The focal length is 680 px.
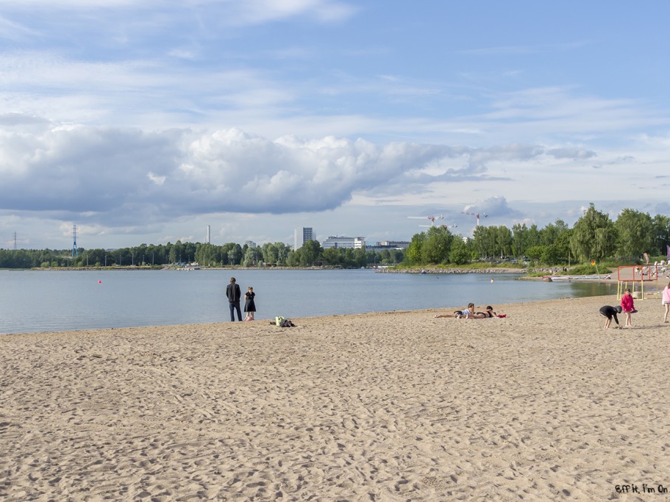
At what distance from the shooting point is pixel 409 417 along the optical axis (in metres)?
9.61

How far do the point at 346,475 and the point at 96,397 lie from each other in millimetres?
5374

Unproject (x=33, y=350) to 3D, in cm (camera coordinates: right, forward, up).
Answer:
(-718, 1618, -239)

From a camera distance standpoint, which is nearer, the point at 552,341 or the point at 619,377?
the point at 619,377

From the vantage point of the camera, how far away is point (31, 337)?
2037 centimetres

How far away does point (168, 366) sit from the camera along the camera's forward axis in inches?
548

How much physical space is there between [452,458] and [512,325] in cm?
1483

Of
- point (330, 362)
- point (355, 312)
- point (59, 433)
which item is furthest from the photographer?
point (355, 312)

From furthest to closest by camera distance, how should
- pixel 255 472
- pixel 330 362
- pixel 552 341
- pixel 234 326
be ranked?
pixel 234 326 > pixel 552 341 > pixel 330 362 > pixel 255 472

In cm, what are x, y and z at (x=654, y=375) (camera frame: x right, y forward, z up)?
(592, 1242, -230)

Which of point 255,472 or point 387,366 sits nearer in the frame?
point 255,472

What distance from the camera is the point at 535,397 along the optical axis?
35.2 ft

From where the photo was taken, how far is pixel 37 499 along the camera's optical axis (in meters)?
6.54

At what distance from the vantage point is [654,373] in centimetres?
1265

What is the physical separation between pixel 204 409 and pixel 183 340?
840 centimetres

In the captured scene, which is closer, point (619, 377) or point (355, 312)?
point (619, 377)

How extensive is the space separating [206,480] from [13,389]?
232 inches

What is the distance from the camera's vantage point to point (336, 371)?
13.4 m

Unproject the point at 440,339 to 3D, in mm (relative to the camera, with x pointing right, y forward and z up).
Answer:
(2851, 18265, -2396)

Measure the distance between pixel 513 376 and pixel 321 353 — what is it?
486cm

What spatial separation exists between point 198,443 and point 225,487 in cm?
171

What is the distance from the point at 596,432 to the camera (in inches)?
338

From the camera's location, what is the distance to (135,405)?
10.4m
